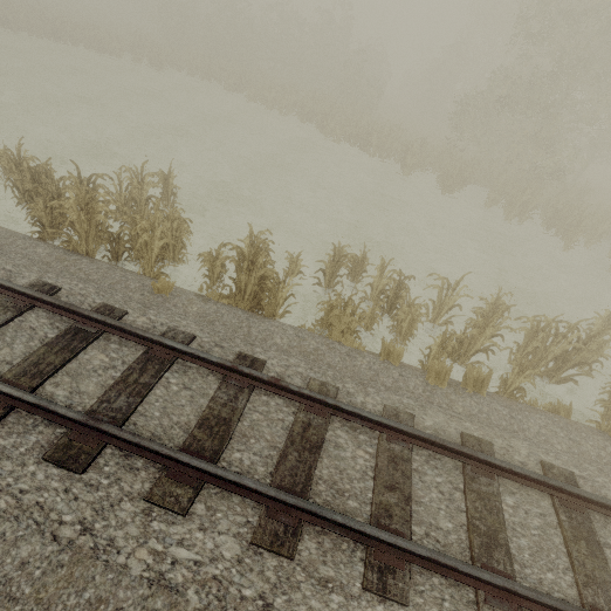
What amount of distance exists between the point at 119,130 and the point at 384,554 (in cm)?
1962

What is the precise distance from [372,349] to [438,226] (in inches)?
366

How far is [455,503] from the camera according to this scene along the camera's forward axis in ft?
15.7

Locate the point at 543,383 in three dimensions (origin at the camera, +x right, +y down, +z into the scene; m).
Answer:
(5.50, 1.79, 8.60)

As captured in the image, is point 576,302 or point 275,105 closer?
point 576,302

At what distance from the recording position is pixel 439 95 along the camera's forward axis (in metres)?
34.5

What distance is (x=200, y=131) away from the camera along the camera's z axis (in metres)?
20.2

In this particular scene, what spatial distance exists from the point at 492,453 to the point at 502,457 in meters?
0.22

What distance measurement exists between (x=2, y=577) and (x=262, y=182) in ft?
47.8

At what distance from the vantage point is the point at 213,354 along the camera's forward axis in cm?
594

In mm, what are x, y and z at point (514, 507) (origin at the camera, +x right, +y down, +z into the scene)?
(2756, 2661, 4934)

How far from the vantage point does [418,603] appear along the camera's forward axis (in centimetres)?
383

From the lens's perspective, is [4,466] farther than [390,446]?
No

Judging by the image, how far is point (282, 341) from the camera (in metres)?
6.75

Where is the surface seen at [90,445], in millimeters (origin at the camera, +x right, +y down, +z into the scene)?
(-2457, 1598, 4332)

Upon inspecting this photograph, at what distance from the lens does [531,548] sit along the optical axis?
4.55 meters

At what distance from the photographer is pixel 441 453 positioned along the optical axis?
208 inches

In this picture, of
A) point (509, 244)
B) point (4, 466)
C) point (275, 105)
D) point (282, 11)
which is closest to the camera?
point (4, 466)

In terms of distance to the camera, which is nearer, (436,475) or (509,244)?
(436,475)

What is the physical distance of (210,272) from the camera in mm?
8192

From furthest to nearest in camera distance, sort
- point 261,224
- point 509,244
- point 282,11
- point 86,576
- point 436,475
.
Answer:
point 282,11, point 509,244, point 261,224, point 436,475, point 86,576
